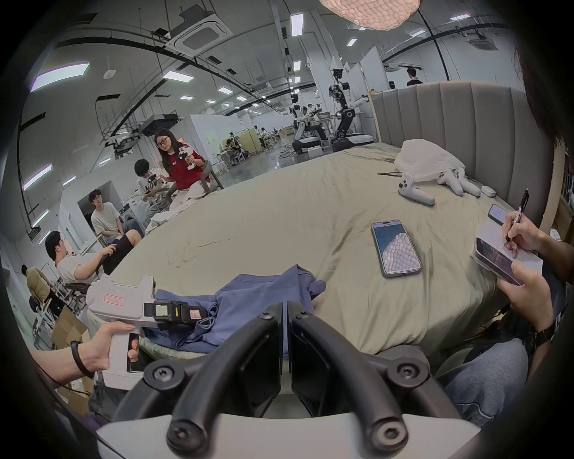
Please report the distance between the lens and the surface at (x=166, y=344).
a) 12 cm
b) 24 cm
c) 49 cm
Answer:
b
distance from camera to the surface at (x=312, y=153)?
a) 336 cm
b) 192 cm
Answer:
a
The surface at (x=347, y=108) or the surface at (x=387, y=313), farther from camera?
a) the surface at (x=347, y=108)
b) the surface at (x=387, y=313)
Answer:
a
